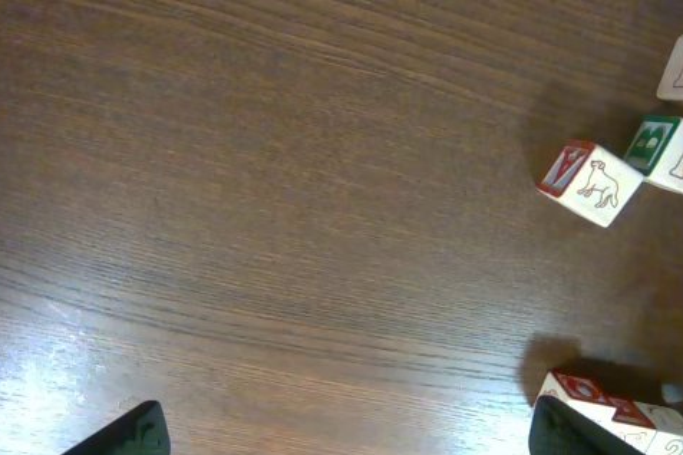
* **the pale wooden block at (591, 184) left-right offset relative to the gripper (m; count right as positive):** 0.11
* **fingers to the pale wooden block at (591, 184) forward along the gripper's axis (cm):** 14
